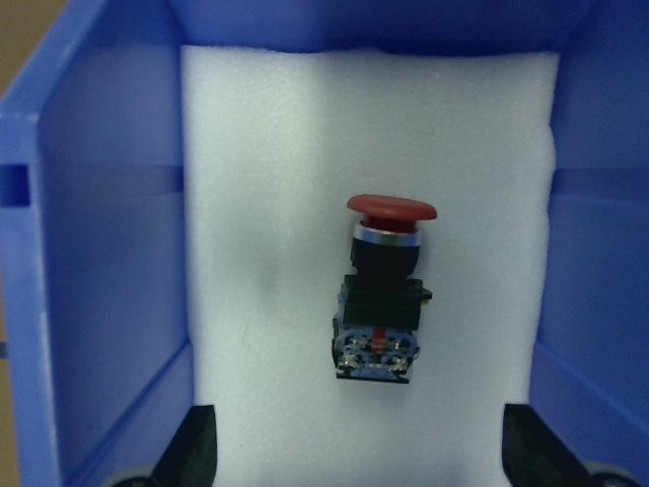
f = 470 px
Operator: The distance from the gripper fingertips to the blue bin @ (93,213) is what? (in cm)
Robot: 10.8 cm
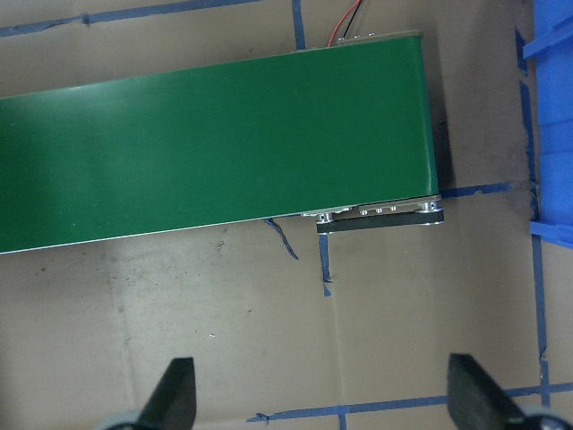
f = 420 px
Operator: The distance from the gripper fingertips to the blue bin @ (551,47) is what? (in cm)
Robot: 41.8 cm
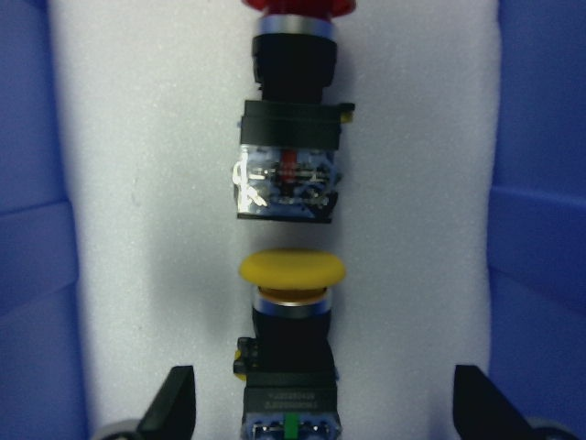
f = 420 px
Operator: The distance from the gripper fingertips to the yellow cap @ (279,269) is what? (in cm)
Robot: 4.4 cm
